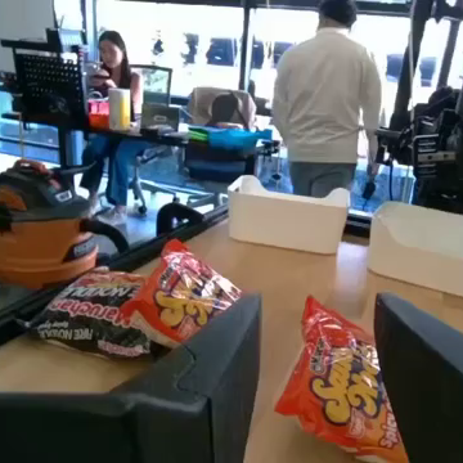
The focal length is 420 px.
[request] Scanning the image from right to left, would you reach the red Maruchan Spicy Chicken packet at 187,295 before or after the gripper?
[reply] after
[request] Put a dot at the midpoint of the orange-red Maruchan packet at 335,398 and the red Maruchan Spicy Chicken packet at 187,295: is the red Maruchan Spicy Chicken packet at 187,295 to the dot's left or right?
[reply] left
